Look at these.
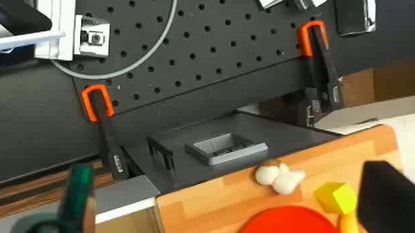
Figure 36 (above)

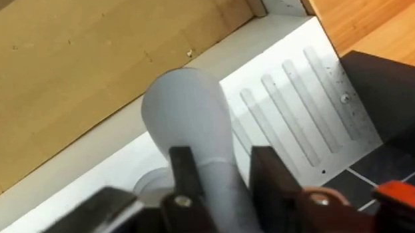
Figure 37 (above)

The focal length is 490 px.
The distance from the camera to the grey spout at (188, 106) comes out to 0.19 m.
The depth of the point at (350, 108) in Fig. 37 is 0.39 m.
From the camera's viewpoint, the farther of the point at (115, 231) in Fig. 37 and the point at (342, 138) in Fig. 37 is the point at (342, 138) in Fig. 37.
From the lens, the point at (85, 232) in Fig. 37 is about 0.11 m away.
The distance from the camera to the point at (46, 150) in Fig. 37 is 0.44 m.
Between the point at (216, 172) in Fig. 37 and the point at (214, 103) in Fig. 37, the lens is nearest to the point at (216, 172) in Fig. 37.
